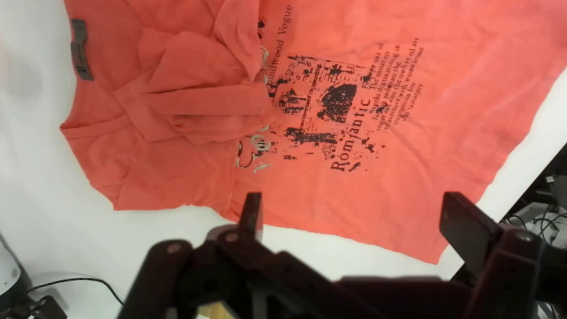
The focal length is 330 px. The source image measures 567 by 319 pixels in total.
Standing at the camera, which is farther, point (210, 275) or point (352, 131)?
point (352, 131)

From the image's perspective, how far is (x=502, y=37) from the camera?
354 mm

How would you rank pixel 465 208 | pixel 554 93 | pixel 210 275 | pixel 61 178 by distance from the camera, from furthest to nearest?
1. pixel 61 178
2. pixel 554 93
3. pixel 465 208
4. pixel 210 275

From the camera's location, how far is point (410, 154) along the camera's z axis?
426 millimetres

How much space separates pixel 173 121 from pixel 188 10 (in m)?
0.126

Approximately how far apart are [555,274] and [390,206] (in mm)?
360

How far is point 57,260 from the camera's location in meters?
0.529

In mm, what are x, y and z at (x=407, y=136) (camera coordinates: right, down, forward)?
(156, -29, 414)

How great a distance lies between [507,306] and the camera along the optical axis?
2.93 inches

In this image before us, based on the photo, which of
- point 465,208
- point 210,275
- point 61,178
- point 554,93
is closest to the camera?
point 210,275

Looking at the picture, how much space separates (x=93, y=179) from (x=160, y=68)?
0.200 metres

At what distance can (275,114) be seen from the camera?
0.400 meters

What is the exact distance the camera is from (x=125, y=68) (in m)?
0.374

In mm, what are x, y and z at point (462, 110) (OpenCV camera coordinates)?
(214, -59, 395)

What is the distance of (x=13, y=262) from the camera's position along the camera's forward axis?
0.517 m

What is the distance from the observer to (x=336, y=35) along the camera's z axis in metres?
0.354

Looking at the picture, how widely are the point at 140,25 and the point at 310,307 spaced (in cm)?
35.9

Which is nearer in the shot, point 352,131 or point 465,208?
point 465,208

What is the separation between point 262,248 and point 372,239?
421 millimetres

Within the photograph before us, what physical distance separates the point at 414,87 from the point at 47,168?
0.480 m

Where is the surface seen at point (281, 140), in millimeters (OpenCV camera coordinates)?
(-2, -24, 418)

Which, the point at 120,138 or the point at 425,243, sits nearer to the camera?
the point at 120,138

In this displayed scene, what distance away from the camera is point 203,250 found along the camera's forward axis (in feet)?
0.381
